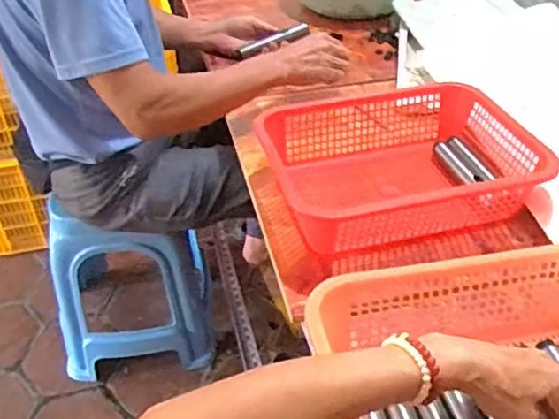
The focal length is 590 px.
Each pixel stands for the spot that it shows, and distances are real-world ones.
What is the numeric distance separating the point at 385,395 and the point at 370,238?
12.73 inches

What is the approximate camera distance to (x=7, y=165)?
1.54 m

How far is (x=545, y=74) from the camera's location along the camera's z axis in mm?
925

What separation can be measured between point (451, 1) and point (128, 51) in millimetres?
711

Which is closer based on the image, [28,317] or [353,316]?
[353,316]

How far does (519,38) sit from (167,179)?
2.165 ft

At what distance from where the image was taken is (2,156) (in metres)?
1.55

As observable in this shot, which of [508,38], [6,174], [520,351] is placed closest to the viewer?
[520,351]

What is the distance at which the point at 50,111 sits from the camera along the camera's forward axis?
37.03 inches

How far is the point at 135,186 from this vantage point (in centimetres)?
101.9

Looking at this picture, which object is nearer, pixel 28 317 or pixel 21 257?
pixel 28 317

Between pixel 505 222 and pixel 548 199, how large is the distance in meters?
0.06

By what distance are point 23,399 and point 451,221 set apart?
104.2 centimetres

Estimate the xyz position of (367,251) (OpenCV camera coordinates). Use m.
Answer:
(0.107, 0.051, 0.720)

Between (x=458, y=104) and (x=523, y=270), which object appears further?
(x=458, y=104)

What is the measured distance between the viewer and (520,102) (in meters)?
0.87

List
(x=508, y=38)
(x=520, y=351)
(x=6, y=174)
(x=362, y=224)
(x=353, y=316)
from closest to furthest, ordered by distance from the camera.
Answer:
1. (x=520, y=351)
2. (x=353, y=316)
3. (x=362, y=224)
4. (x=508, y=38)
5. (x=6, y=174)

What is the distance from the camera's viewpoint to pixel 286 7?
1300 millimetres

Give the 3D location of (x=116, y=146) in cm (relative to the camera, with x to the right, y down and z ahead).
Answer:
(-26.7, -10.3, 95.8)

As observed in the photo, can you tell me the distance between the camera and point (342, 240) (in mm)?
695

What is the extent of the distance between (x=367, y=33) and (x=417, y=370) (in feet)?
3.18

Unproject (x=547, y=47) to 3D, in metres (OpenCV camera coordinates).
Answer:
(0.441, -0.267, 0.981)

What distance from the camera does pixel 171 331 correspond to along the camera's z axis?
4.237 feet
